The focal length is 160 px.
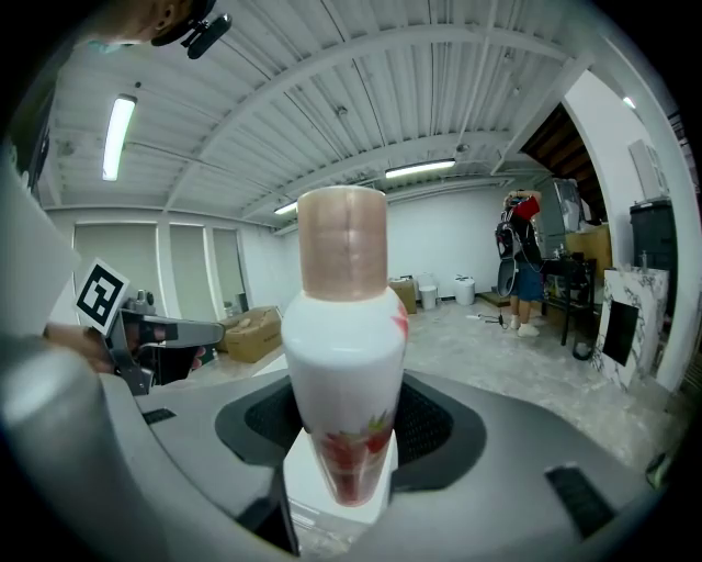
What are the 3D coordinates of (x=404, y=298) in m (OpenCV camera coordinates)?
(0.980, 0.322, 3.024)

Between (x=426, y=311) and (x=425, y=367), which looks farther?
(x=426, y=311)

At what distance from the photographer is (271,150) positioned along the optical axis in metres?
1.747

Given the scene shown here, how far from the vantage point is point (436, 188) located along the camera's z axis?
2.952 meters

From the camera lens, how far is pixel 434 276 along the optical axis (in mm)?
3518

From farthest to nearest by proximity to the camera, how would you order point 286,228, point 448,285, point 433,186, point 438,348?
point 286,228, point 448,285, point 433,186, point 438,348

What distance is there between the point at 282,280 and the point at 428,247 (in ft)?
12.623

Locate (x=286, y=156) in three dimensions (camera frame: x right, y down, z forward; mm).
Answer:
(-934, -1781, 1942)

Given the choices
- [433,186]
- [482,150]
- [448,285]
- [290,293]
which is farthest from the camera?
[290,293]

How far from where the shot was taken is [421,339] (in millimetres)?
1969

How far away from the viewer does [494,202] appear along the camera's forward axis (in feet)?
9.451

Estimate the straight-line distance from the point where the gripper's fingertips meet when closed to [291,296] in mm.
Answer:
4867

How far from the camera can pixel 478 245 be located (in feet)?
10.272

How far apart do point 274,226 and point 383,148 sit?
3255mm

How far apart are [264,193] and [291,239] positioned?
178.7 cm

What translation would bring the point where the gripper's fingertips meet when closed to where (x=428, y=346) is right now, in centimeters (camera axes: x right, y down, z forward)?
(90.3, 71.7, 166.5)

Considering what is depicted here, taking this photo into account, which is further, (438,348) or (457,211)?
(457,211)

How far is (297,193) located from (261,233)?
1686 millimetres

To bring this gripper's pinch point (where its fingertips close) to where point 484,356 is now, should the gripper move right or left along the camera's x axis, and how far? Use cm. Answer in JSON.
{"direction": "right", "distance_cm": 130.4}

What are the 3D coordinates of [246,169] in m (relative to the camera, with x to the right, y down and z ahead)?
(-1.578, -1.661, 1.936)

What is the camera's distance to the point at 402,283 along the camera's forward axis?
122.30 inches

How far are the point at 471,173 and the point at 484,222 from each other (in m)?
1.149

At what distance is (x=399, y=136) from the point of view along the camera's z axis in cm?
185.9

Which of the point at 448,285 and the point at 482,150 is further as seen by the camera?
the point at 448,285

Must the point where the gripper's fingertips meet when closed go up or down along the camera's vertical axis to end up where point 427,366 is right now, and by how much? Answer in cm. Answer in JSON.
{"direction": "down", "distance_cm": 77.3}

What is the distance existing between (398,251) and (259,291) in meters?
3.424

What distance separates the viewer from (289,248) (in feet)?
14.801
